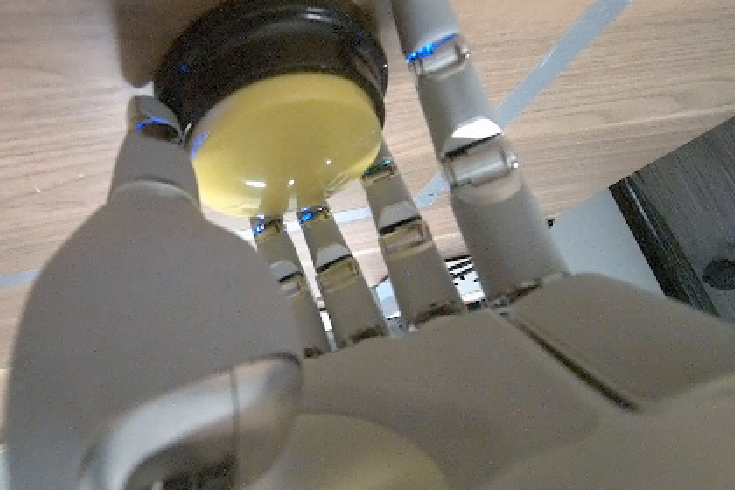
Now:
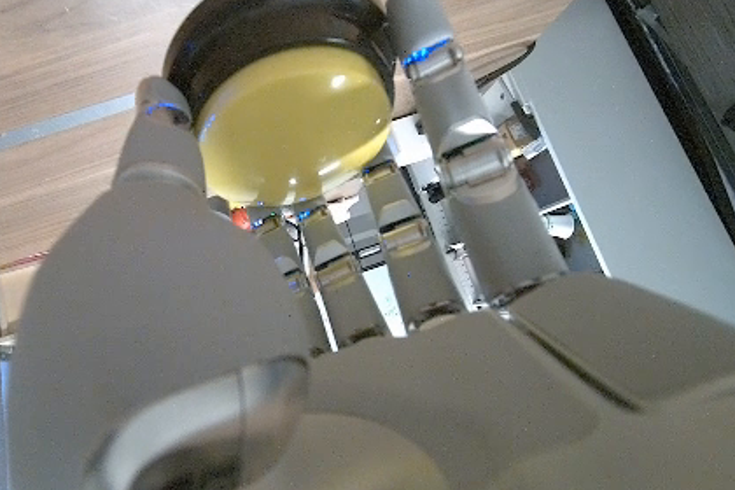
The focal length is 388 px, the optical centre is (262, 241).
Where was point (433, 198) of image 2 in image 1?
hidden
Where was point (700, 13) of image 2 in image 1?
[677, 173]
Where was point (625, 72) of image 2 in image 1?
[608, 215]
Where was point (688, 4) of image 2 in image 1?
[665, 164]
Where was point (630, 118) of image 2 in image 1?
[615, 259]
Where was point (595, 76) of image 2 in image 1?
[580, 214]
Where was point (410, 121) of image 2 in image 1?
hidden
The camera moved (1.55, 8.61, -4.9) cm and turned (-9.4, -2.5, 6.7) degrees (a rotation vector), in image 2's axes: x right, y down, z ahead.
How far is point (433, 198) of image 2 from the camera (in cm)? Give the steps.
Match in image 1: hidden, so can't triangulate
Estimated depth ≈ 218.7 cm
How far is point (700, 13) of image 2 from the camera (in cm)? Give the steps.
Match in image 1: (677, 173)
Lens distortion: small, but non-square pixels can throw off triangulation
Estimated depth ≈ 120.6 cm
